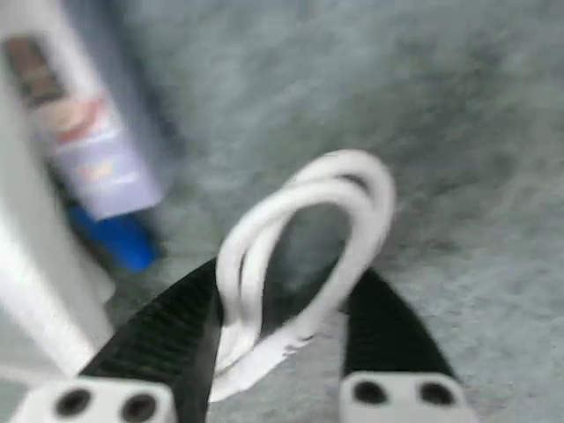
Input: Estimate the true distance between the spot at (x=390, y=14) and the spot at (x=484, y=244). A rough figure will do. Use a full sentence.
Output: The 3D distance between the spot at (x=390, y=14) and the spot at (x=484, y=244) comes to 6 cm.
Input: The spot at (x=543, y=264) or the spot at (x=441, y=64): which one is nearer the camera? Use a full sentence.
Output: Comparing how far the spot at (x=543, y=264) and the spot at (x=441, y=64) are from the camera, the nearer is the spot at (x=441, y=64).
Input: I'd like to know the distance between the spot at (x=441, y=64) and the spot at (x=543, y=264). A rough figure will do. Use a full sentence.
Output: The Euclidean distance from the spot at (x=441, y=64) to the spot at (x=543, y=264) measures 6 cm.
